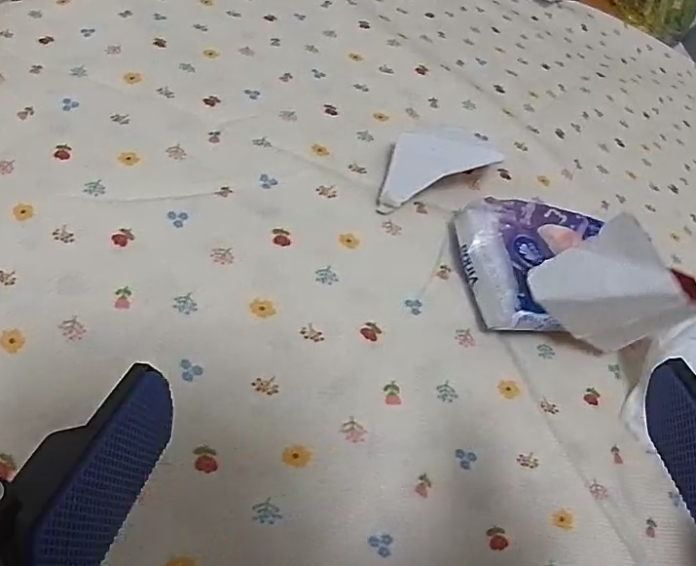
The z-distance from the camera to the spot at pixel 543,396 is 20.4 cm.
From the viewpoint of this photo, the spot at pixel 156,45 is 25.8 cm away.
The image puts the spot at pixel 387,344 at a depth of 19.9 cm.
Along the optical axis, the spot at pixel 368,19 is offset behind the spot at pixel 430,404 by 14.0 cm.
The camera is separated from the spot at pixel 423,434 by 18.1 cm.
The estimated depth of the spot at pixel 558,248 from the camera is 22.6 cm.
